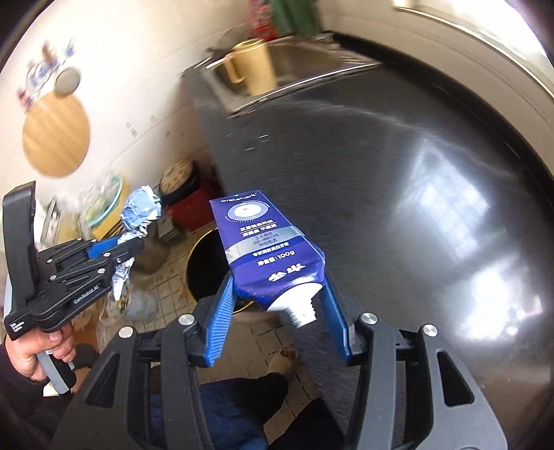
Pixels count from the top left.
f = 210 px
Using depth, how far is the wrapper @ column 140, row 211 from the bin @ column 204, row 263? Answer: 47.4 centimetres
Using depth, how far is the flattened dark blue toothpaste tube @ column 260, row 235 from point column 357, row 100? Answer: 33.5 centimetres
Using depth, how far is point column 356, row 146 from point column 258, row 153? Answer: 14.3 centimetres
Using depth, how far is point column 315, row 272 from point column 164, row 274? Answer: 131.8 centimetres
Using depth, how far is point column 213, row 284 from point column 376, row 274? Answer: 58.3 centimetres
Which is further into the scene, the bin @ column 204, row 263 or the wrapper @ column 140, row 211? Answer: the bin
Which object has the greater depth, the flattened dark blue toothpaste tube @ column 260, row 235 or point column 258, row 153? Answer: point column 258, row 153
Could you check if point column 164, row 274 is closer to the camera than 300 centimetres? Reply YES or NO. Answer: YES
